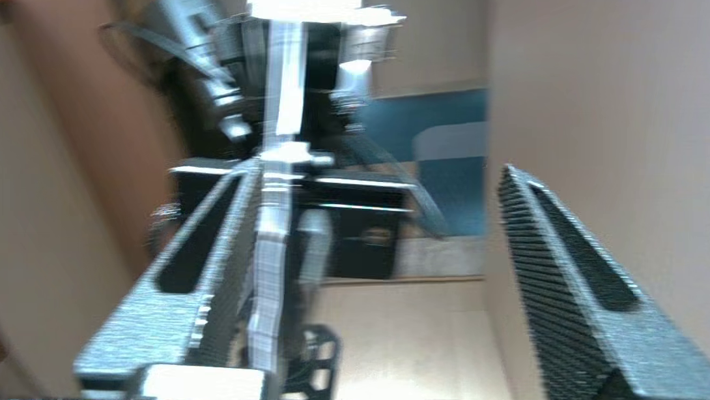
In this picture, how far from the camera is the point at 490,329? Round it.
The distance between the lens and the point at 490,329 is 118 cm.
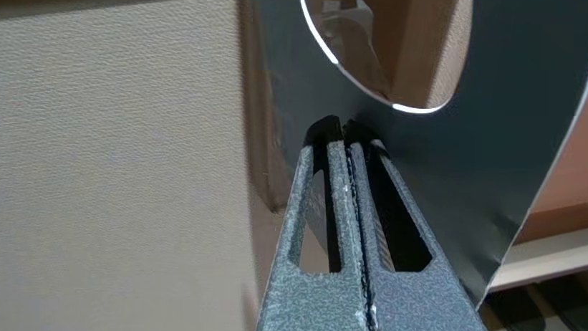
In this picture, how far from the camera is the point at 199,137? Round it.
The distance between the lens and the point at 199,137 is 22 cm.
